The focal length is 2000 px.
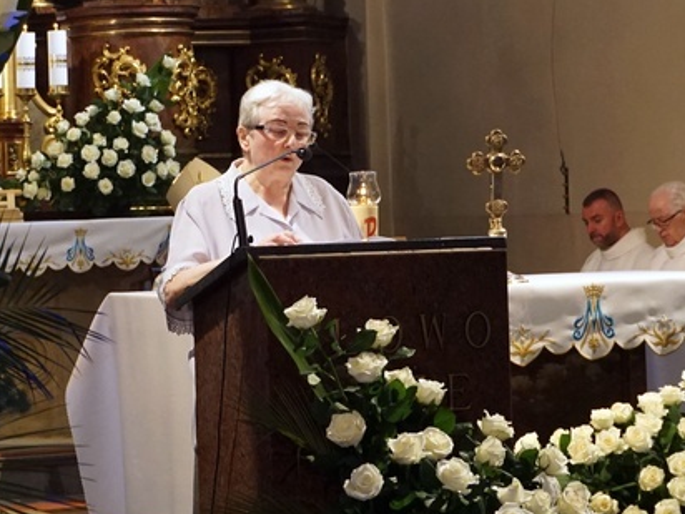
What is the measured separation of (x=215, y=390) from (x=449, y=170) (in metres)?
8.74

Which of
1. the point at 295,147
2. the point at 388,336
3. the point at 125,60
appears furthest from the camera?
the point at 125,60

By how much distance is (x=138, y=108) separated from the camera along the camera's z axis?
971 centimetres

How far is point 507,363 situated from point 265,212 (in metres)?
0.98

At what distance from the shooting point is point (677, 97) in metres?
11.0

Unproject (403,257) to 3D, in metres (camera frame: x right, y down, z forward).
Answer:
(0.13, 0.00, 4.31)

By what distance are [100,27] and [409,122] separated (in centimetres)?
249

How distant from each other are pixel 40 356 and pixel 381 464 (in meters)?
1.07

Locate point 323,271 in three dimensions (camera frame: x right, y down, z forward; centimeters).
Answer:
(-4, 3, 427)

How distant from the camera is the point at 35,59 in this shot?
1218 cm

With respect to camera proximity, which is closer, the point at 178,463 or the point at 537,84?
the point at 178,463

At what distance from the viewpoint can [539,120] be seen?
1238cm

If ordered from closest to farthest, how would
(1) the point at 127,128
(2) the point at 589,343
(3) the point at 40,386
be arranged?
1. (3) the point at 40,386
2. (2) the point at 589,343
3. (1) the point at 127,128

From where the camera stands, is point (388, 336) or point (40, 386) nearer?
point (40, 386)

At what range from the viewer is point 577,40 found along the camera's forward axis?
39.5ft

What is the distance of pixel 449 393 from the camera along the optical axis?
14.5ft

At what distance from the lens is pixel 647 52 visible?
1133cm

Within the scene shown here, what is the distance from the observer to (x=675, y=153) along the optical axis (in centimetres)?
1103

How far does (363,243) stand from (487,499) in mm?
606

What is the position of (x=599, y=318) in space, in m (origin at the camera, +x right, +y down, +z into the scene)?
(0.83, 0.20, 6.50)

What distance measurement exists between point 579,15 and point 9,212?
3977 millimetres

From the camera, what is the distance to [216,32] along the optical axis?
1312cm
